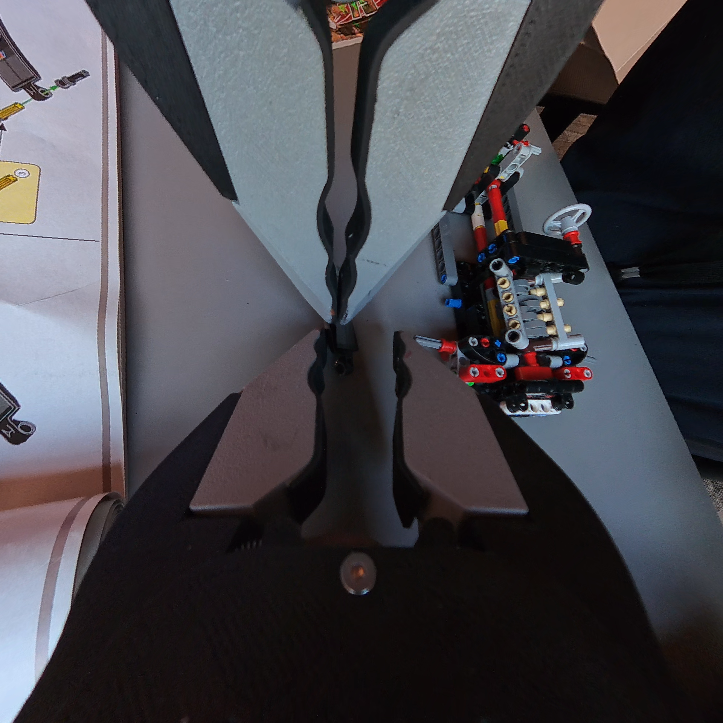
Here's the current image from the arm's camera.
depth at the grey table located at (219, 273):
14.5 centimeters
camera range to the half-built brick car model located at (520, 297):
17.0 centimeters
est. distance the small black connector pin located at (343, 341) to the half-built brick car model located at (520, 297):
10.4 centimeters
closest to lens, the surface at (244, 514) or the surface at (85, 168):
the surface at (244, 514)
